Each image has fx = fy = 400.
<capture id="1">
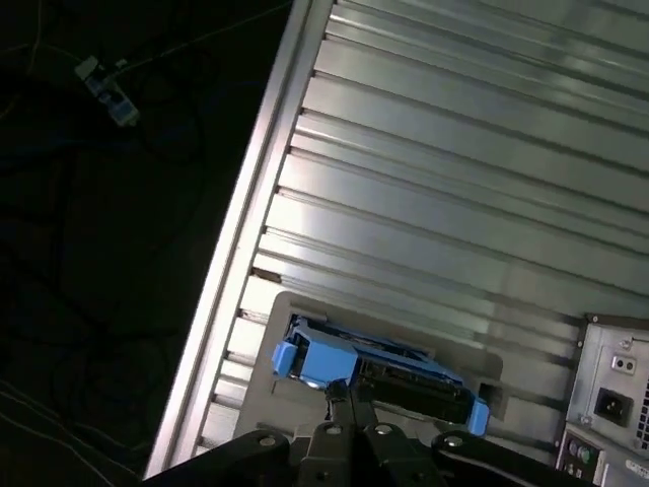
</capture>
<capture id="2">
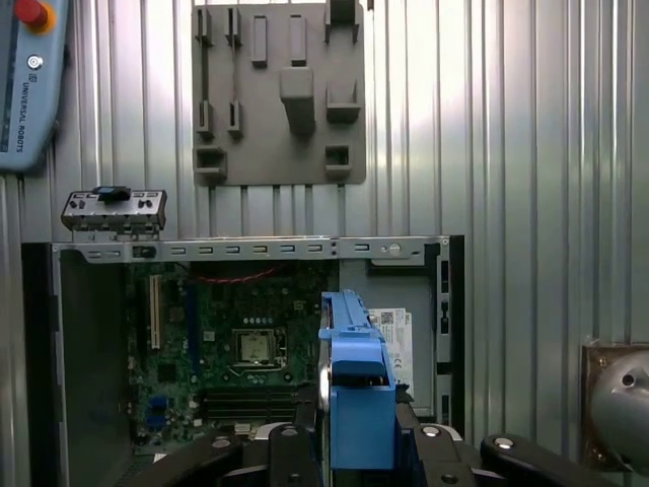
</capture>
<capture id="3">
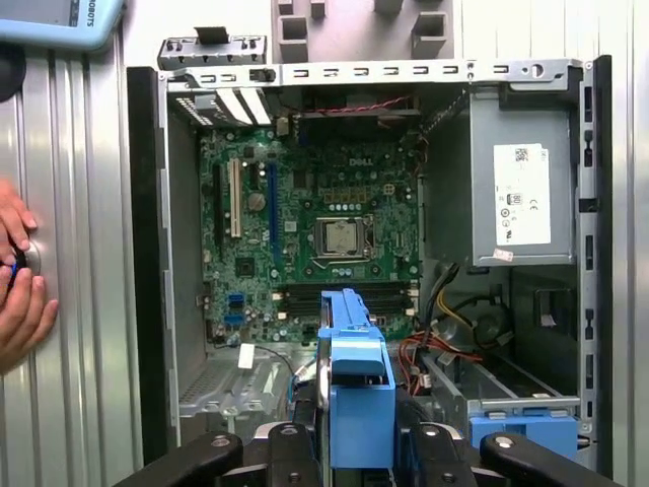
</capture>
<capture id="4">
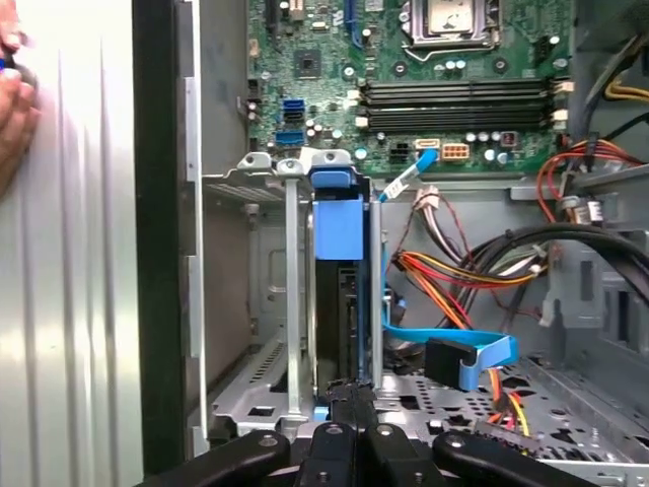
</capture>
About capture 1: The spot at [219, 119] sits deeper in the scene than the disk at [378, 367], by 101 cm.
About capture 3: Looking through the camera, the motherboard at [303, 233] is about 45 cm away.
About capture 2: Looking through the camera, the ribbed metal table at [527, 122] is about 49 cm away.
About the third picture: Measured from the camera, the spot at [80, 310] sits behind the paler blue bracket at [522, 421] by 17 cm.
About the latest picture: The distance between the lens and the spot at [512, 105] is 30 cm.
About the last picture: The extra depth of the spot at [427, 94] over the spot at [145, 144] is 14 cm.
